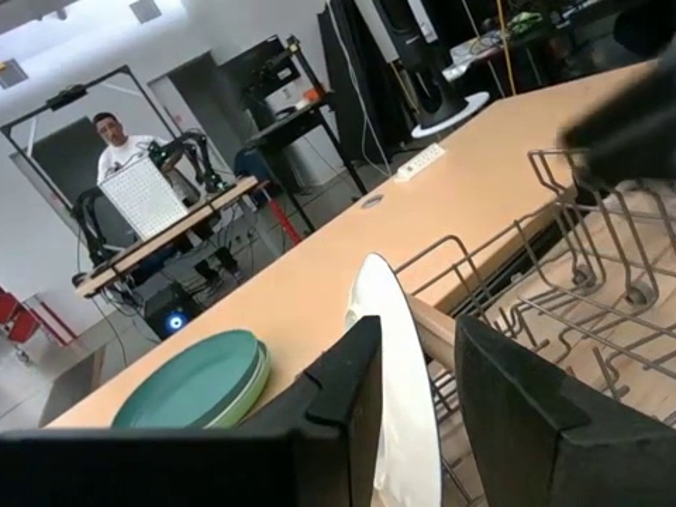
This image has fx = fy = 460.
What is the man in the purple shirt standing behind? His shirt is white; he's behind a desk.
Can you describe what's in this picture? A black gripper holds a white dish by a wire rack on a wooden-topped table, with stacked green dishes nearby and a man in a white shirt at another desk in the background.
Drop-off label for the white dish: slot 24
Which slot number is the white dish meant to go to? Slot 24
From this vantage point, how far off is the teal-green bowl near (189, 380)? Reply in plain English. Roughly 32.1 inches from the viewpoint.
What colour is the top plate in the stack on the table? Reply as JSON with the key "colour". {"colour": "teal green"}
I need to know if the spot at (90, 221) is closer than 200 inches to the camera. Yes
